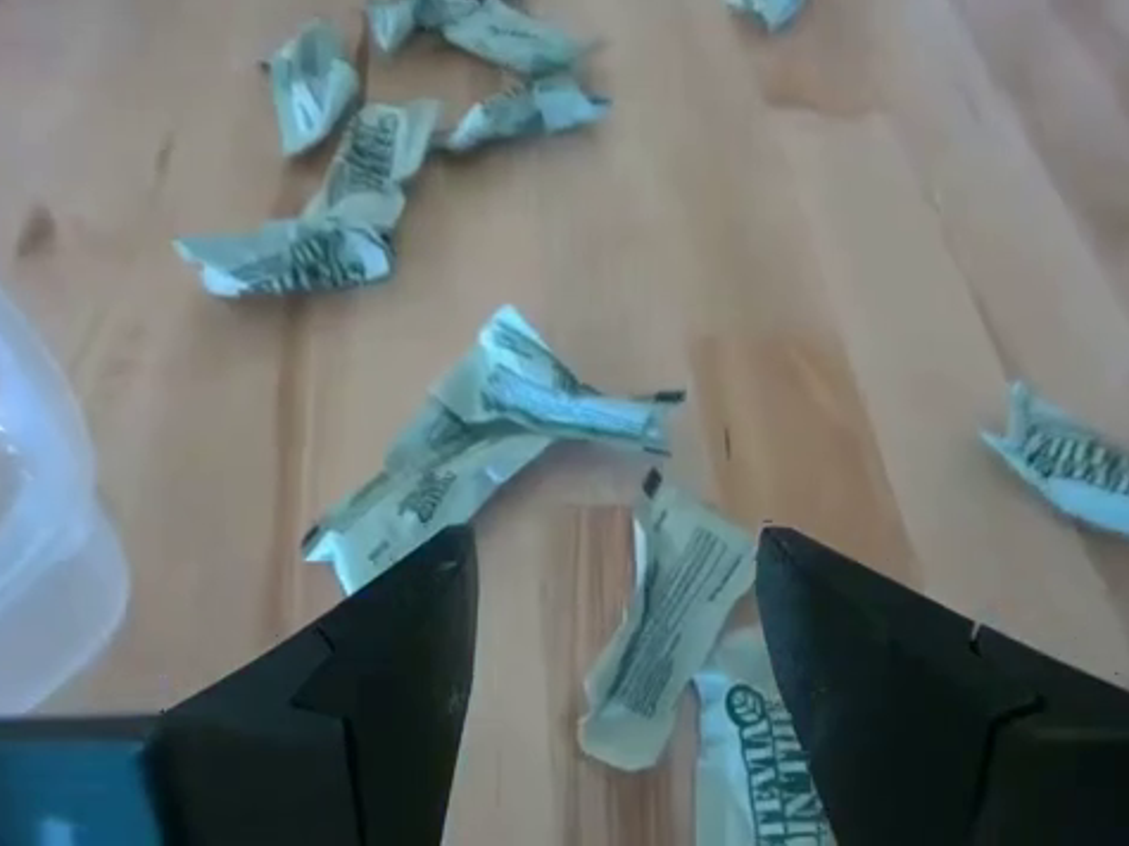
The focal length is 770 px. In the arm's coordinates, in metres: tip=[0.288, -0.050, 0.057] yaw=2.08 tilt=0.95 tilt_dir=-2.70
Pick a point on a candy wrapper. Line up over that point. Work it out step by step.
Candy wrapper: pixel (695, 552)
Going straight down, the gripper lands at: (576, 678)
Offset right in the picture ≈ 0.027 m
Offset up in the picture ≈ 0.028 m
Picture right, in the arm's axes = (cos(yaw), sin(yaw)) = (cos(2.08), sin(2.08)) = (-0.487, 0.873)
Picture up, in the arm's axes = (-sin(yaw), cos(yaw)) = (-0.873, -0.487)
Move = offset right × picture right + offset up × picture up = 0.027 × (-0.487, 0.873) + 0.028 × (-0.873, -0.487) = (-0.038, 0.010) m
New position = tip + move = (0.288, -0.050) + (-0.038, 0.010) = (0.250, -0.040) m
Distance to move = √((-0.038)² + 0.010²) = 0.039 m
Lined up already (within 0.02 m)? 0.039 ≥ 0.02, so no
